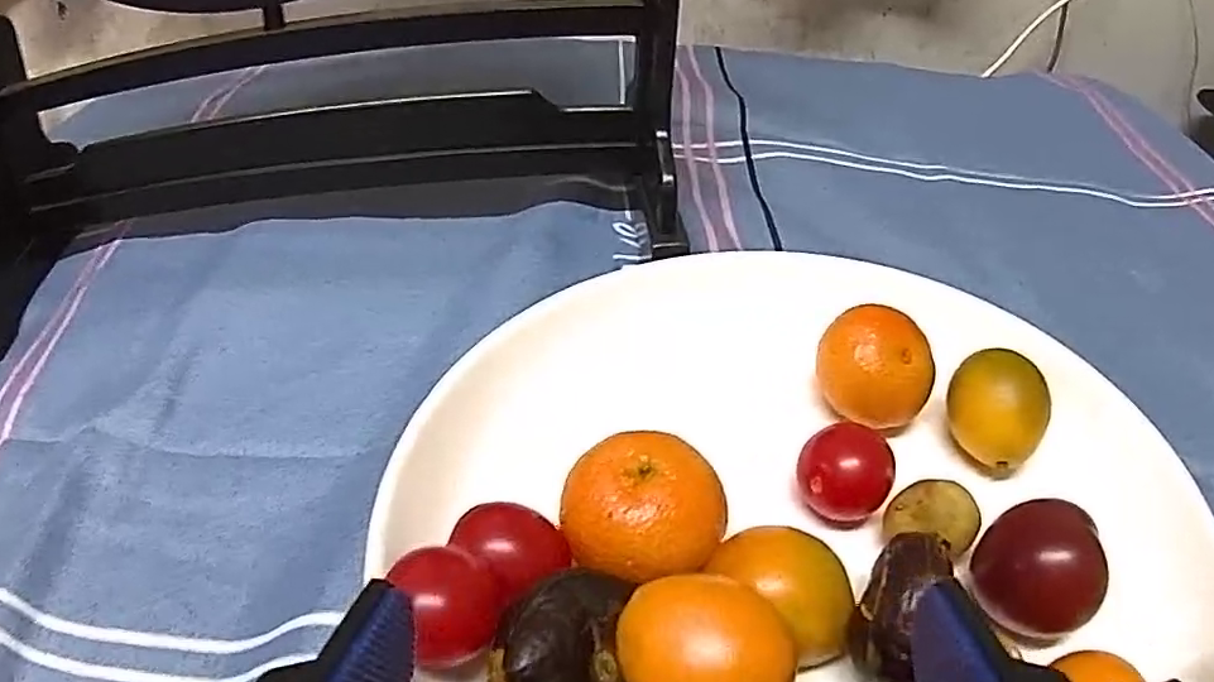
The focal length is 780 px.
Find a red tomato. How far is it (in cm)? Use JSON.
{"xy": [845, 464], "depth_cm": 22.3}
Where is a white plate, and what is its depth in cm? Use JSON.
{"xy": [697, 350], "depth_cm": 27.8}
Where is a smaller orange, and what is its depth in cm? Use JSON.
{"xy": [873, 361], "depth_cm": 25.0}
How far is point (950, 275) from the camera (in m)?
0.355
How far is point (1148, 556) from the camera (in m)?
0.217
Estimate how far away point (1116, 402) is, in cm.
24.7
